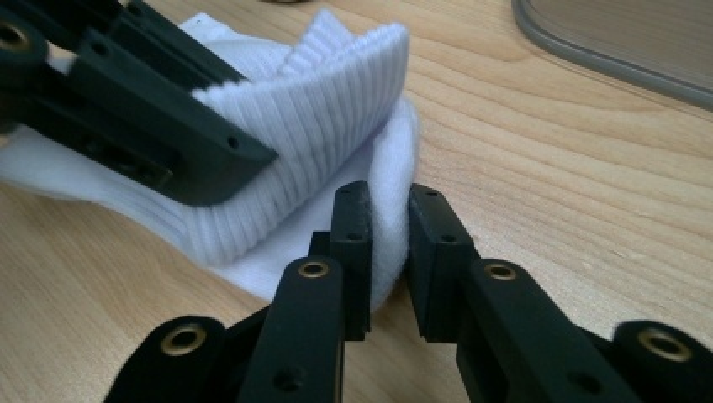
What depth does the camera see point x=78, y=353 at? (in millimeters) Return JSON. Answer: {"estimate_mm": 108}
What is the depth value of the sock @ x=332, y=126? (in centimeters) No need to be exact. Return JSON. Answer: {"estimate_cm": 9}
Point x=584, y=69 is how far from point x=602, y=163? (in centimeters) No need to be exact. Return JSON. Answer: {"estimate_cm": 5}
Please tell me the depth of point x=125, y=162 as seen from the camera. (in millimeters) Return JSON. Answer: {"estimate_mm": 72}
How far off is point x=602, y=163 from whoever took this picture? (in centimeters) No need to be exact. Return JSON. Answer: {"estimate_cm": 12}
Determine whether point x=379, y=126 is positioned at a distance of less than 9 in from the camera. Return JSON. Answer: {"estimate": true}
